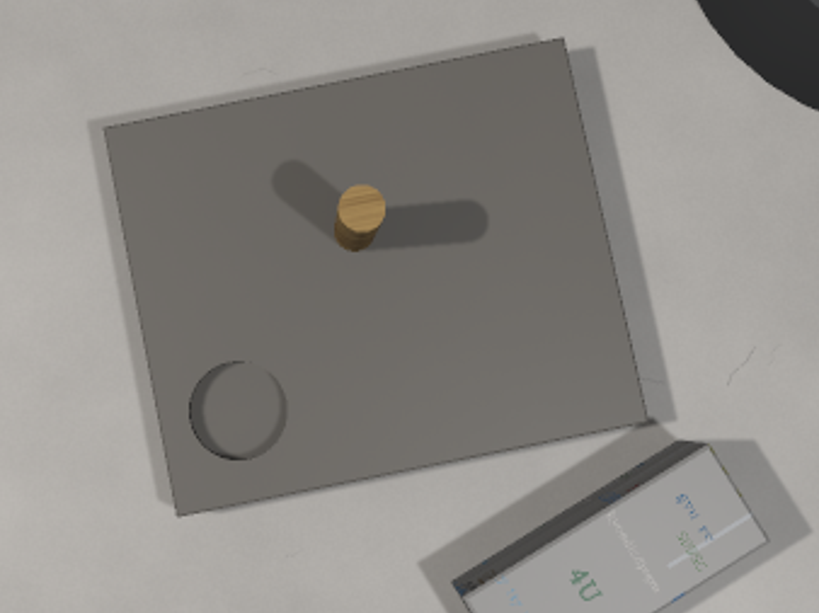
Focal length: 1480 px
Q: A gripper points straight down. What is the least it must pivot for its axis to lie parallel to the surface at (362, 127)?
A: 90°
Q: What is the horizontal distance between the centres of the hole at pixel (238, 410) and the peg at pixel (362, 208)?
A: 0.045 meters
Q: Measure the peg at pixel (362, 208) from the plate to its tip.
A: 0.039 meters
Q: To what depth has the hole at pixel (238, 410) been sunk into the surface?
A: 0.005 meters
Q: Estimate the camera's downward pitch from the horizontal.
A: 85°
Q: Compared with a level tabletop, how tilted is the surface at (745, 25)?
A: 90°
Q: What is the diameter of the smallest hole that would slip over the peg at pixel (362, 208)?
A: 0.009 meters
